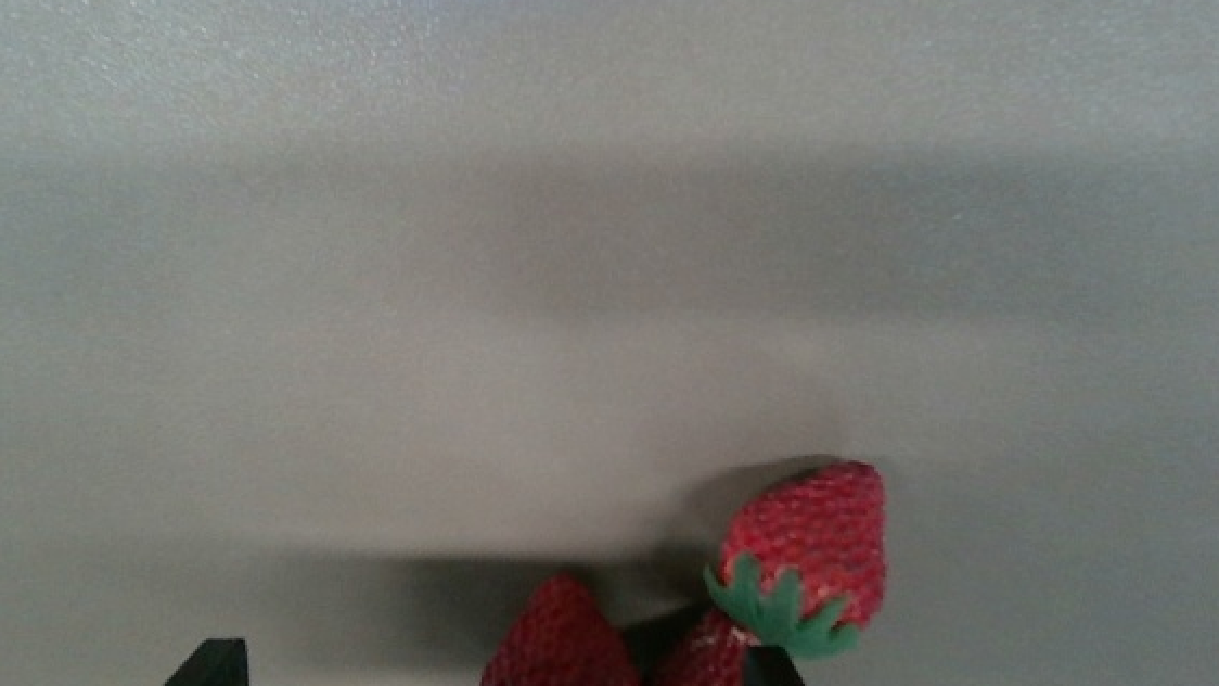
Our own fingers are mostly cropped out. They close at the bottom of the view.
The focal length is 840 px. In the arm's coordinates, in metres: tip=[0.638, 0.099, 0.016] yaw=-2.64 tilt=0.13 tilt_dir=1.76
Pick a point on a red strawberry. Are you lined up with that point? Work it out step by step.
Red strawberry: pixel (560, 684)
Where the gripper would land: (504, 653)
Error right in the picture ≈ 0.011 m
Error up in the picture ≈ -0.003 m
Picture right, in the arm's axes = (cos(yaw), sin(yaw)) = (cos(-2.64), sin(-2.64)) = (-0.877, -0.481)
Picture up, in the arm's axes = (-sin(yaw), cos(yaw)) = (0.481, -0.877)
Move = error right × picture right + error up × picture up = 0.011 × (-0.877, -0.481) + (-0.003) × (0.481, -0.877) = (-0.011, -0.003) m
New position = tip + move = (0.638, 0.099) + (-0.011, -0.003) = (0.627, 0.096) m
Length of the move = √((-0.011)² + (-0.003)²) = 0.011 m
Lined up (within 0.02 m)? 0.011 < 0.02, so yes
